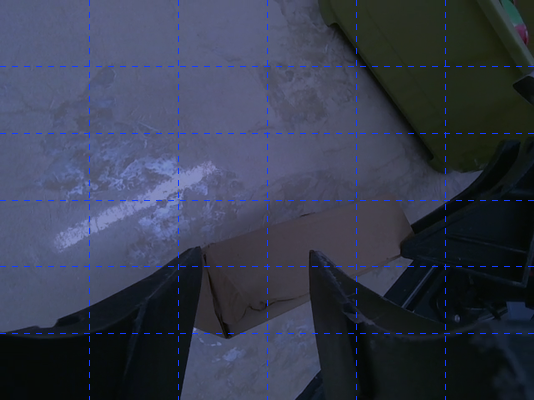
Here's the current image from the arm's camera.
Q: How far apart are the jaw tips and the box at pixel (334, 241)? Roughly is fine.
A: about 9 centimetres
